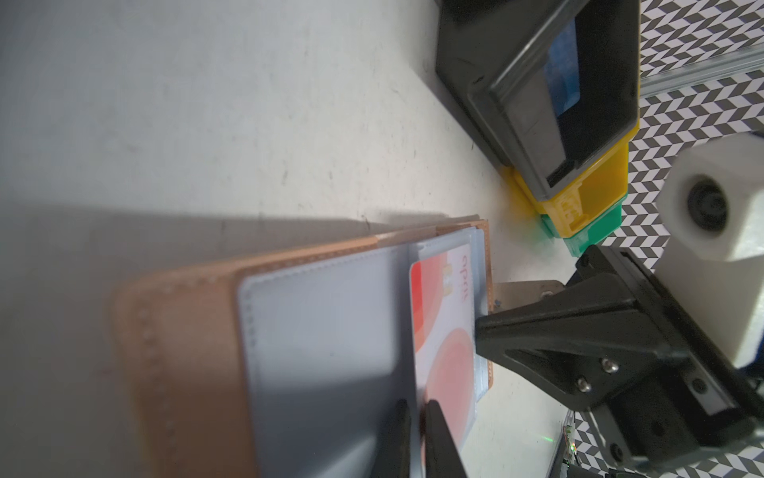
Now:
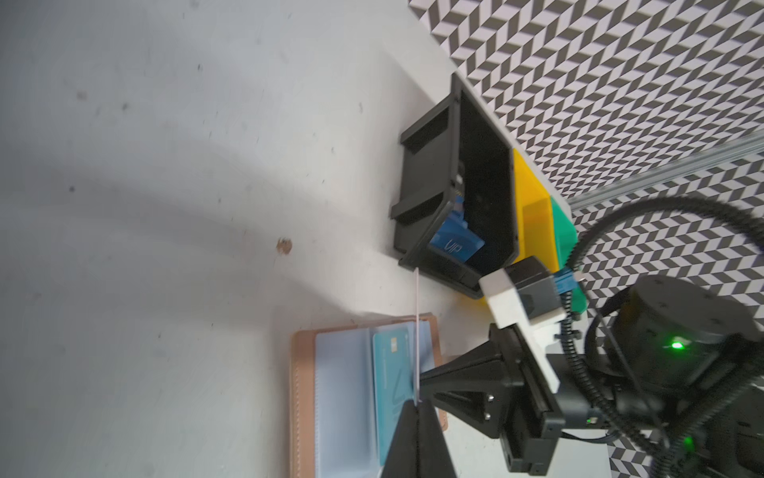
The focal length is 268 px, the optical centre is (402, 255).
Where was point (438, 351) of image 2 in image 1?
[490, 278]
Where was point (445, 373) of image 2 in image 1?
[530, 321]
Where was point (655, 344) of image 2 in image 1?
moved
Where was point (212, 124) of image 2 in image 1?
out of view
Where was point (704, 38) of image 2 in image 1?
out of view
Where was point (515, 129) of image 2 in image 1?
out of view
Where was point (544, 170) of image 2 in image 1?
hidden
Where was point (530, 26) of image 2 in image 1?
out of view
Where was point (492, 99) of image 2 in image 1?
out of view
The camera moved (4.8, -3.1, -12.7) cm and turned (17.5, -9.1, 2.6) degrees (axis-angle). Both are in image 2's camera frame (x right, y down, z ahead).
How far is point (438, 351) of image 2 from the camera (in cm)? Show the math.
Match in image 1: (490, 278)
Lens distortion: small
With the camera's turn undone = (490, 278) rotated by (-17.5, 9.1, -2.6) degrees = (553, 365)
Shift in x = 553 - 438 = 115 px
Pixels from centre = 553 - 402 = 151 px
Depth = (focal length * move right - pixels from centre * move ahead) / shift = (268 * 4.8 - 151 * (-12.7)) / 115 = (1286.4 - (-1917.7)) / 115 = 3204.1 / 115 = 27.9 cm
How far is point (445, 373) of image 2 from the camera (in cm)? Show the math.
Match in image 1: (530, 321)
Lens distortion: small, but non-square pixels can throw off triangulation
Depth ≈ 23.3 cm
